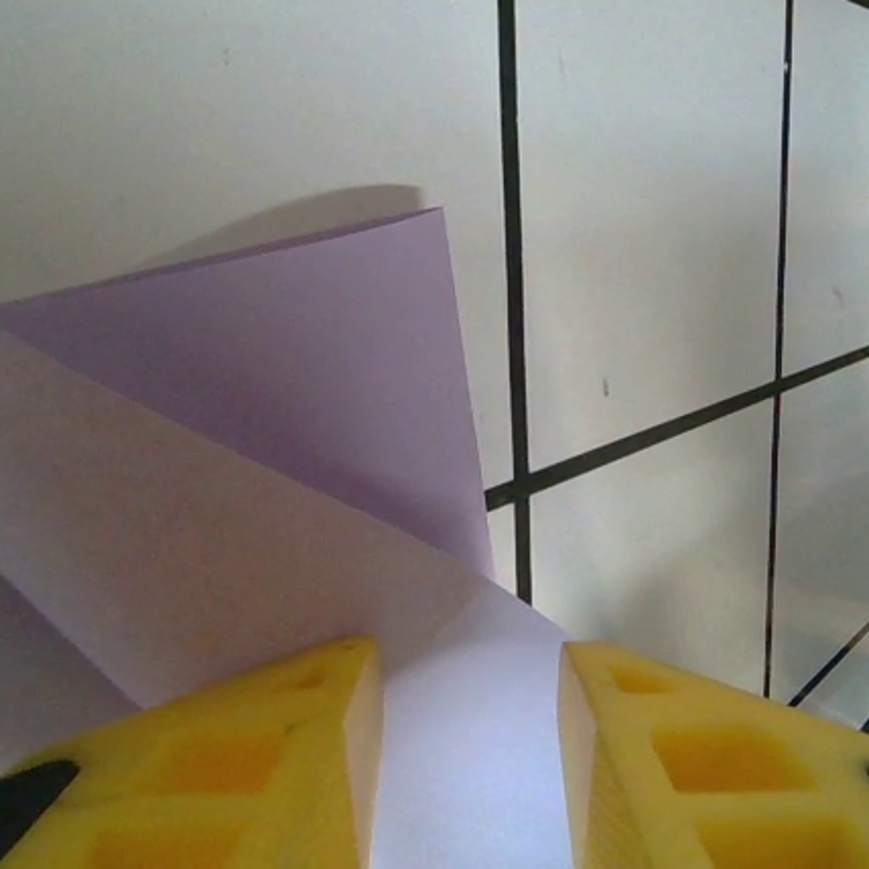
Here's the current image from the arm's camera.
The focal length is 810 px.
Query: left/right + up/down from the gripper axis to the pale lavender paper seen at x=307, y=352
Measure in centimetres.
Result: 2.1 cm to the left, 3.0 cm up
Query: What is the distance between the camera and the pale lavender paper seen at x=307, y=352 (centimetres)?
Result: 10.5 cm
